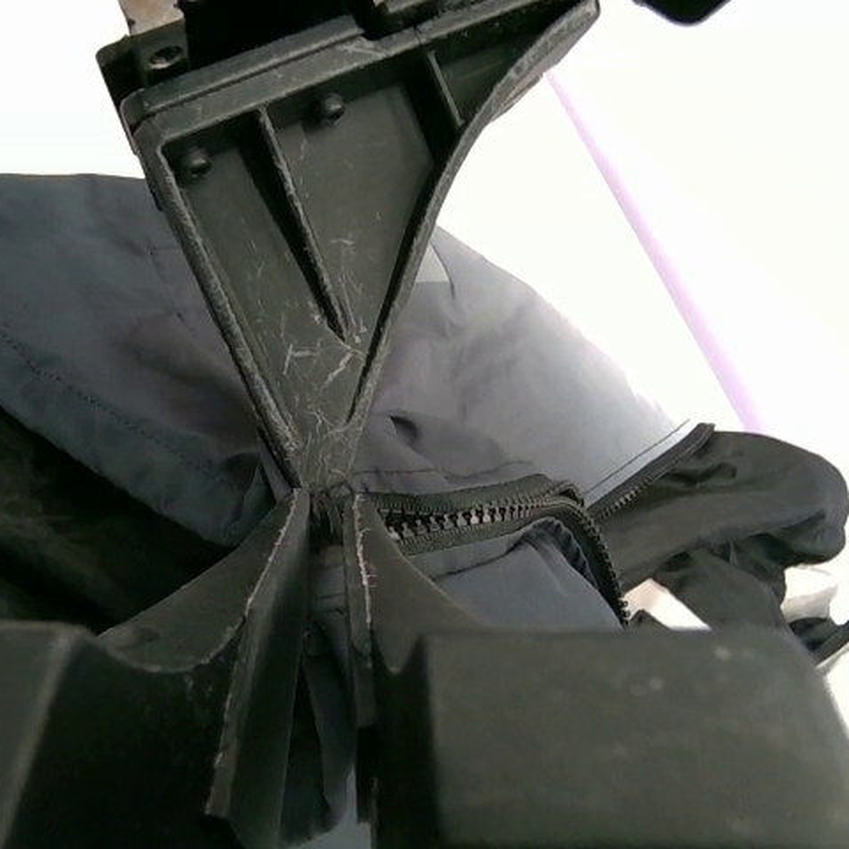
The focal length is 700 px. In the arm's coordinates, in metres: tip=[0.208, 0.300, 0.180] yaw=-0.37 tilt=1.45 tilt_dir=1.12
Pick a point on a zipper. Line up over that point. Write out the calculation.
Zipper: pixel (496, 513)
Going straight down, the gripper lands at: (316, 519)
Offset right in the picture ≈ 0.055 m
Offset up in the picture ≈ 0.015 m
Picture right, in the arm's axes = (cos(yaw), sin(yaw)) = (cos(-0.37), sin(-0.37)) = (0.932, -0.362)
Picture up, in the arm's axes = (-sin(yaw), cos(yaw)) = (0.362, 0.932)
Move = offset right × picture right + offset up × picture up = 0.055 × (0.932, -0.362) + 0.015 × (0.362, 0.932) = (0.057, -0.006) m
Goal = tip + move = (0.208, 0.300) + (0.057, -0.006) = (0.265, 0.294) m
Distance to move = √(0.057² + (-0.006)²) = 0.057 m
Lined up before moving (within 0.02 m)? 0.057 ≥ 0.02, so no
